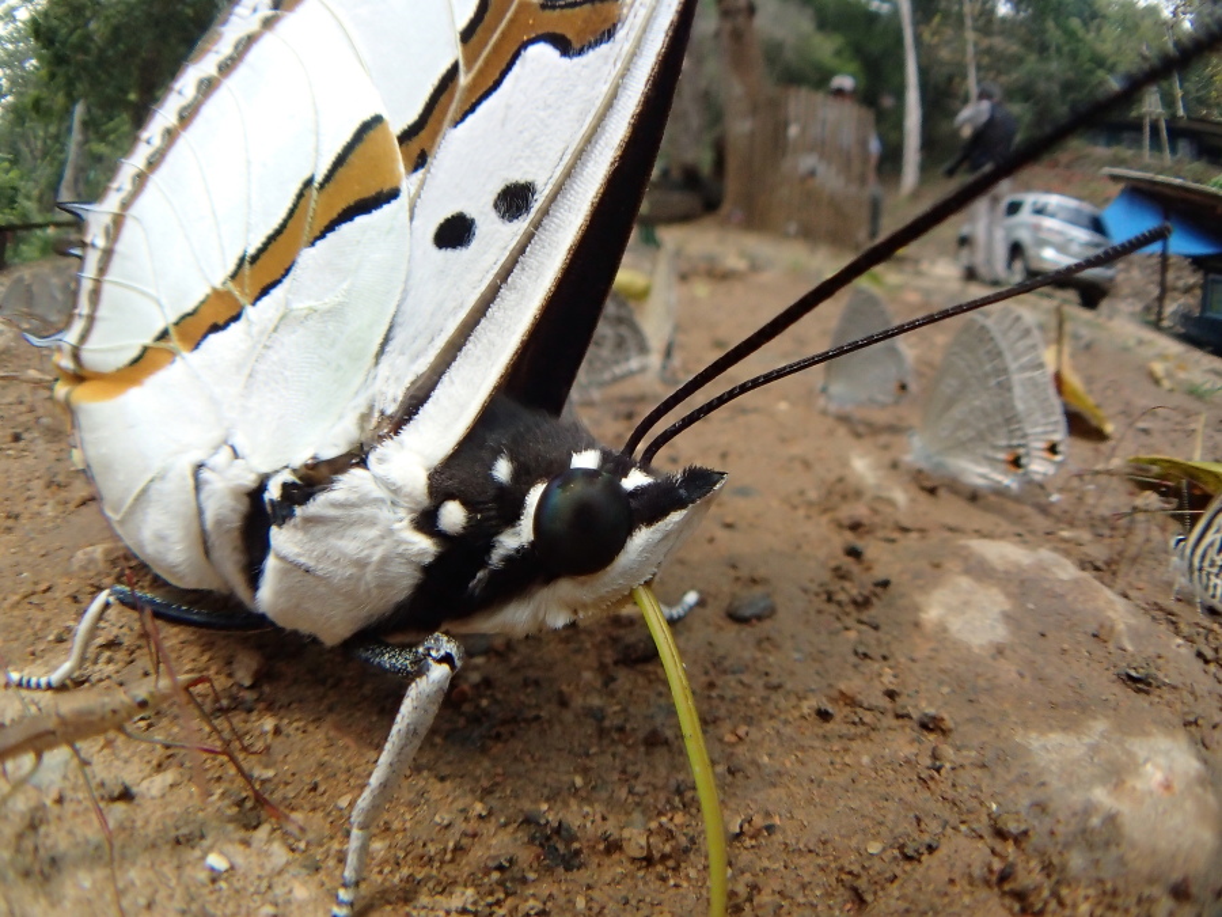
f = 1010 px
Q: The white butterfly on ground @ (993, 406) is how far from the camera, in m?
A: The camera is 0.096 m from the white butterfly on ground @ (993, 406).
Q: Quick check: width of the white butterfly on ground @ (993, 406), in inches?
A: 0.7 in, roughly.
